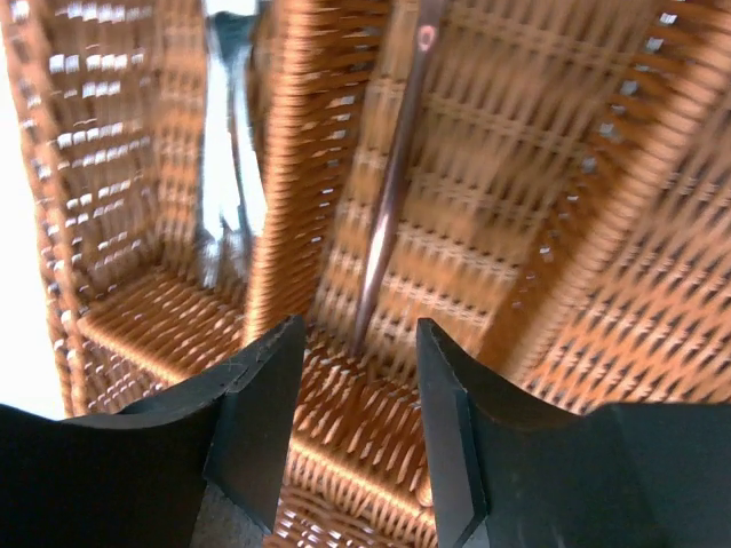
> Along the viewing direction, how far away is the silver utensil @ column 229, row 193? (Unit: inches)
7.9 inches.
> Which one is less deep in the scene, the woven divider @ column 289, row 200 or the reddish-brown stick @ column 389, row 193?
The woven divider.
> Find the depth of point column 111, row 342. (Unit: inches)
7.8 inches.
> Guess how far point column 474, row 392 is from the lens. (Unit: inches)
3.3 inches.
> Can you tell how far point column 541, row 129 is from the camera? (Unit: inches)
5.8 inches.
